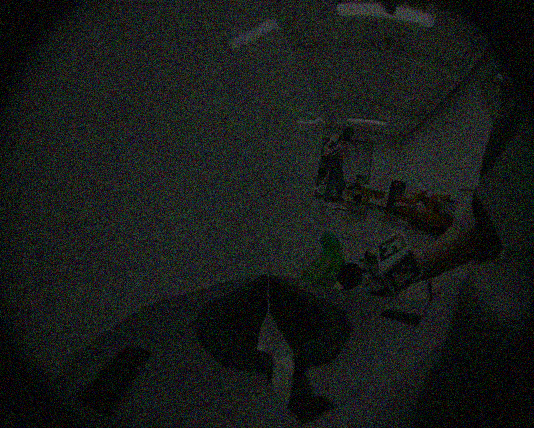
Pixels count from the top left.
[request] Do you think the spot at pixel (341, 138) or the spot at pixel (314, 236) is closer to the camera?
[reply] the spot at pixel (314, 236)
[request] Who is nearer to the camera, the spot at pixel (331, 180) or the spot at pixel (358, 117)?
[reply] the spot at pixel (331, 180)
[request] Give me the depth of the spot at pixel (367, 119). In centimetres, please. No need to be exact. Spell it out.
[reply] two hundred fifty-three centimetres
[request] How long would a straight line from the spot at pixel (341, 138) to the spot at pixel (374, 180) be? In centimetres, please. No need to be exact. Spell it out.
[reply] three hundred sixty-four centimetres
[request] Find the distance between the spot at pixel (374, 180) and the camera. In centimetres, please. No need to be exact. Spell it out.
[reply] three hundred ninety-one centimetres
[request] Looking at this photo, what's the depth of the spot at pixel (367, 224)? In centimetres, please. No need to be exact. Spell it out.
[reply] one hundred twenty-five centimetres
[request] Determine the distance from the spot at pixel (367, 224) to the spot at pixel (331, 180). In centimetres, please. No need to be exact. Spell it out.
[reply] one hundred nine centimetres
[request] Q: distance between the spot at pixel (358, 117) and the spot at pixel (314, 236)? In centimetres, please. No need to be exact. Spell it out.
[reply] four hundred nineteen centimetres
